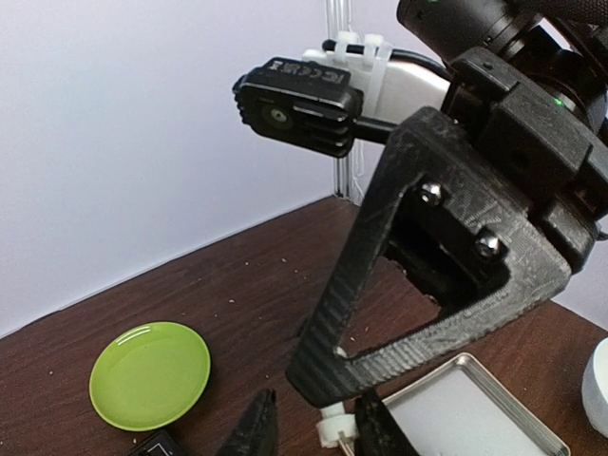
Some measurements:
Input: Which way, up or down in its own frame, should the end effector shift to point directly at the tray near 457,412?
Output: down
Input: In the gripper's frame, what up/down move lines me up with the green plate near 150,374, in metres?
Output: down: 0.181 metres
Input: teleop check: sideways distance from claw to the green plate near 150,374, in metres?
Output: left: 0.186 metres
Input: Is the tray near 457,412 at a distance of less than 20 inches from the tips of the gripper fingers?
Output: yes
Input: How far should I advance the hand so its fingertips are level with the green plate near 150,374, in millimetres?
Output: 152 millimetres
